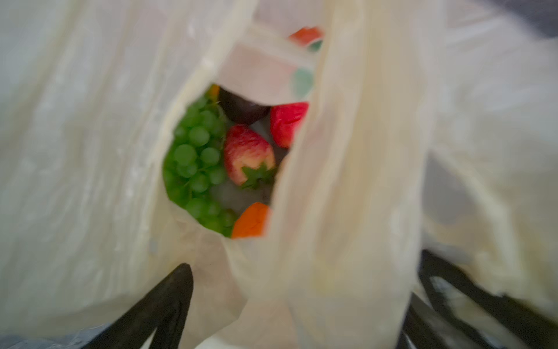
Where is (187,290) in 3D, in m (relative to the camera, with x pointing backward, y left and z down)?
(-0.086, 0.040, 0.051)

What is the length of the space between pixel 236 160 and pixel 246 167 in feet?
0.036

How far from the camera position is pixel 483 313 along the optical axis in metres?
0.115

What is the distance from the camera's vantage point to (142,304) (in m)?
0.066

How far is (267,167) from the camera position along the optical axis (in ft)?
0.615

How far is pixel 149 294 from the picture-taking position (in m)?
0.070

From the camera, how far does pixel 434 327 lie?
61mm

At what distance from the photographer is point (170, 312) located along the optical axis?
7.6 centimetres

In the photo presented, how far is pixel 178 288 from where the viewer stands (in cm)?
7.9

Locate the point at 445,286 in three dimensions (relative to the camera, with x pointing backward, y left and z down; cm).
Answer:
(-13.0, -11.2, 7.5)

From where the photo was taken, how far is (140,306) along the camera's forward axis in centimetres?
6.5

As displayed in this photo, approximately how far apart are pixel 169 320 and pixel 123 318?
0.026 meters
